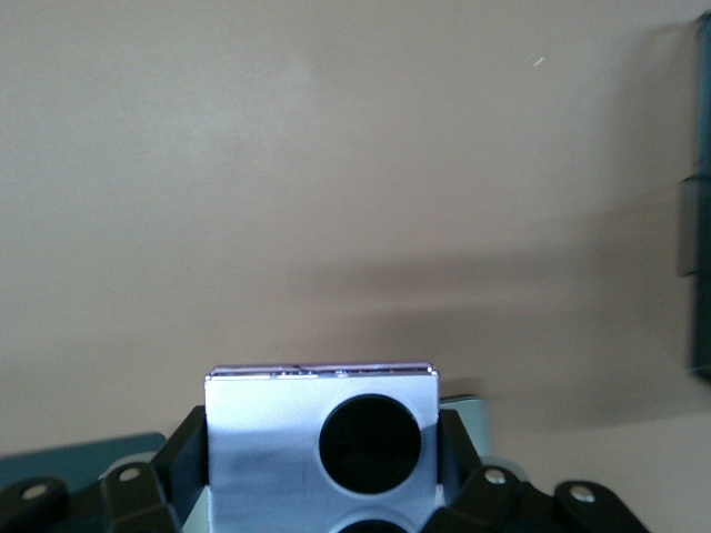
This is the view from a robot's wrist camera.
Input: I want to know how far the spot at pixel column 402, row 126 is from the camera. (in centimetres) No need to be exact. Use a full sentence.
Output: Measured from the camera, the spot at pixel column 402, row 126 is 36 cm away.
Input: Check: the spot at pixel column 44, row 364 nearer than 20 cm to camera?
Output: No.
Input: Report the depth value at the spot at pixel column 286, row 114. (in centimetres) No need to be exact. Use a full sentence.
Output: Seen from the camera, the spot at pixel column 286, row 114 lies at a depth of 36 cm.
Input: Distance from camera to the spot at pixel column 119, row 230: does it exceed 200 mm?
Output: Yes.
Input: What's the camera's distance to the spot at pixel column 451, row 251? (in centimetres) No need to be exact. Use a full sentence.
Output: The camera sees the spot at pixel column 451, row 251 at a depth of 39 cm.
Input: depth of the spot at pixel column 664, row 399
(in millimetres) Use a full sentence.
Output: The spot at pixel column 664, row 399 has a depth from the camera of 424 mm.
